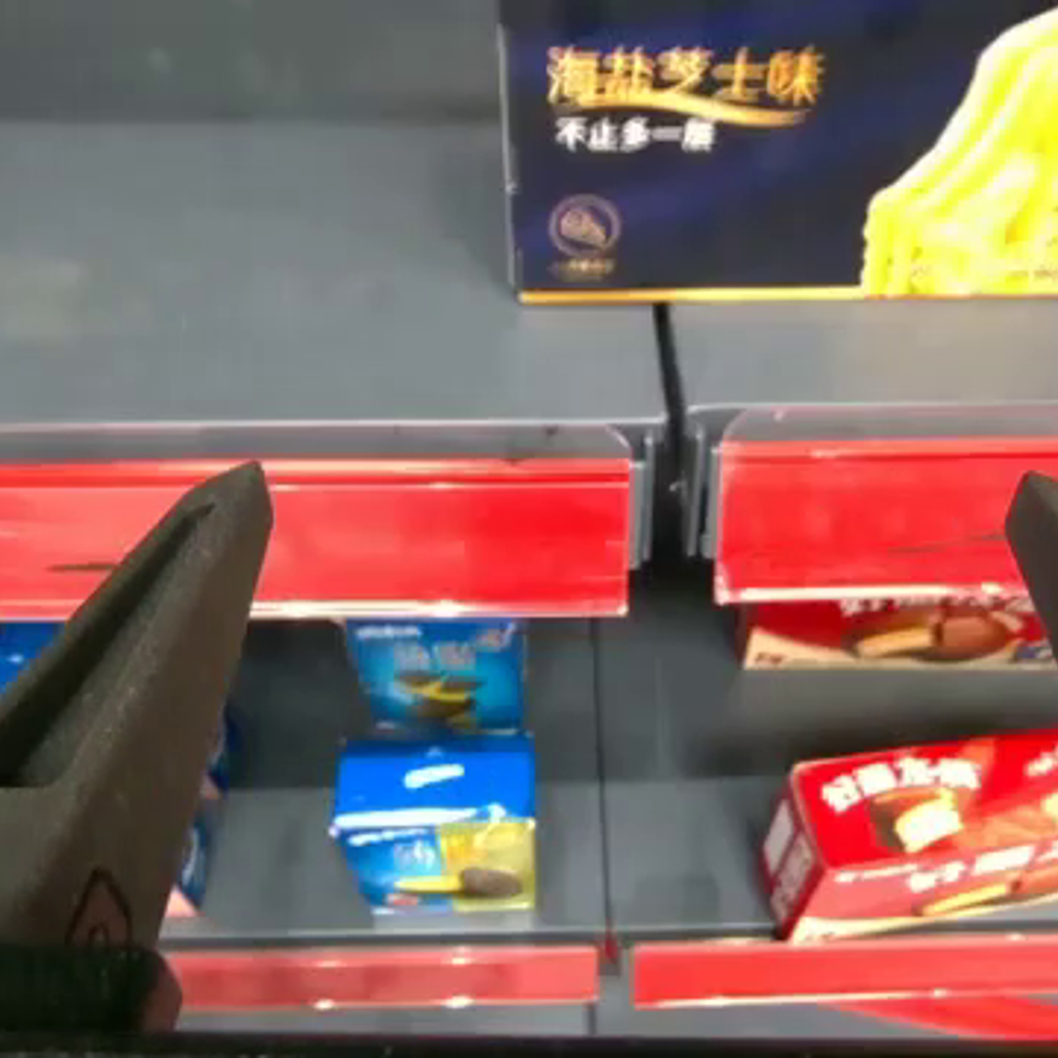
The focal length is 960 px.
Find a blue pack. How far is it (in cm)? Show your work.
Position in the image: (436, 794)
Endpoints: (333, 827), (533, 821)
Apparent span = sqrt((533 - 333)^2 + (827 - 821)^2) = 200 px
Real span ≈ 9.5 cm
Depth = focal length * real span / apparent span = 960 * 9.5 / 200 = 45.6 cm
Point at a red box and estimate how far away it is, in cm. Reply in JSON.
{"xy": [938, 833], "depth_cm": 47.7}
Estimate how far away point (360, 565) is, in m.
0.24
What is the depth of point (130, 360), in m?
0.24
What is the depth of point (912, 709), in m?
0.63
